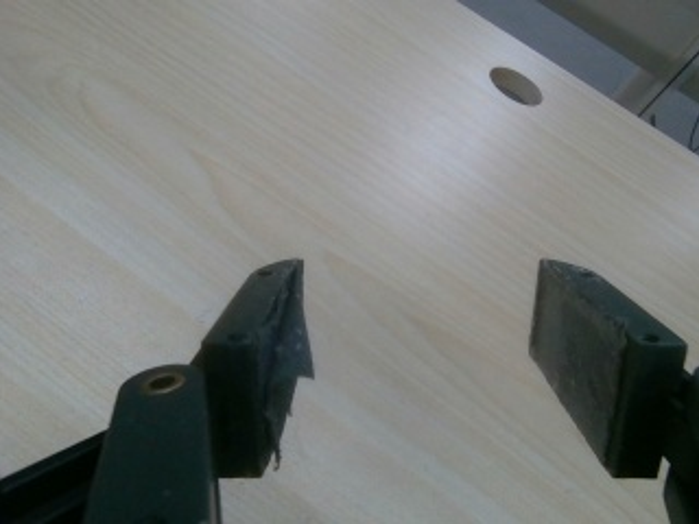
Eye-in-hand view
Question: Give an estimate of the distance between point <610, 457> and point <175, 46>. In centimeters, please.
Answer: Roughly 30.6 cm in a straight line.

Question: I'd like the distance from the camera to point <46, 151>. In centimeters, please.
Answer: About 22.2 cm.

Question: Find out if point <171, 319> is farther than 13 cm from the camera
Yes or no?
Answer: Yes

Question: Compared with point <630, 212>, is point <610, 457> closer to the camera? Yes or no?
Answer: Yes

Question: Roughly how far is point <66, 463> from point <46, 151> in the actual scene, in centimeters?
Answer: It's about 20.3 cm.

